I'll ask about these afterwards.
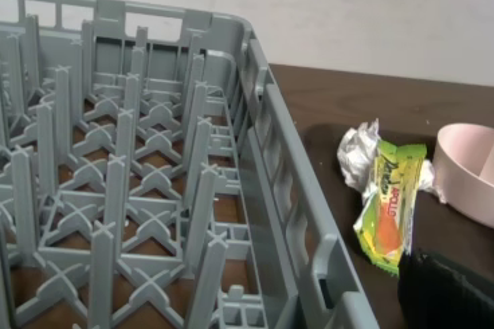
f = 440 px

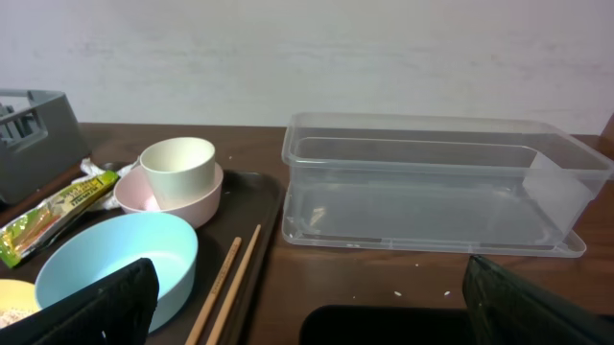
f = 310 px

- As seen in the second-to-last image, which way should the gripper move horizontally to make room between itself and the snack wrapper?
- left
